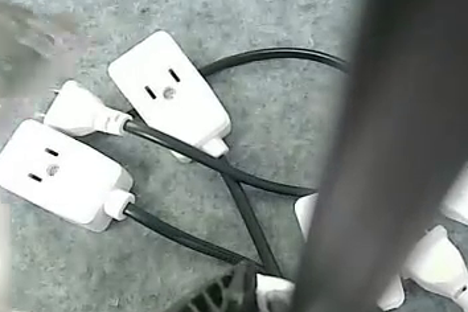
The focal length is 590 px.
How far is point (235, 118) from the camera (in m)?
0.266
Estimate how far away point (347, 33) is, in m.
0.279
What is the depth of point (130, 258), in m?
0.245
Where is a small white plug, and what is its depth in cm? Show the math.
Pixel: (77, 113)
Edge pixels: (76, 135), (98, 97)
Apparent size = √((98 - 76)² + (135 - 97)²) = 44 px
Real size ≈ 1.8 cm
Depth = focal length · real size / apparent size = 590 · 1.8 / 44 = 24.1 cm
